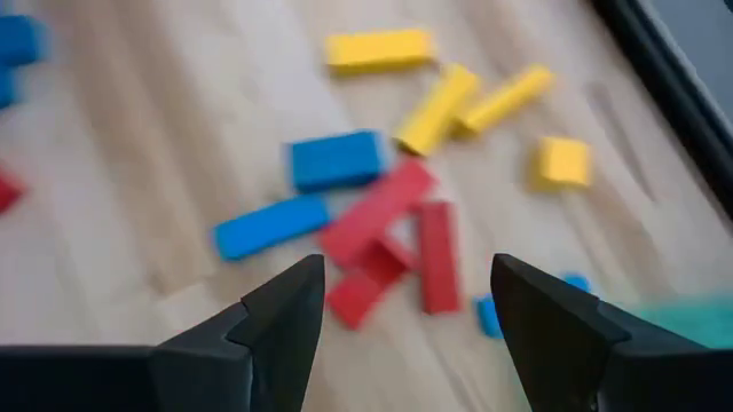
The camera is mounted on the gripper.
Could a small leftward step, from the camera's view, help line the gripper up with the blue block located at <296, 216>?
Yes

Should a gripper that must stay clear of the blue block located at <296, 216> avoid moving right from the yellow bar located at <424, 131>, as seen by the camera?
No

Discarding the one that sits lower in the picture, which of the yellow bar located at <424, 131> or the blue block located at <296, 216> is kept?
The yellow bar

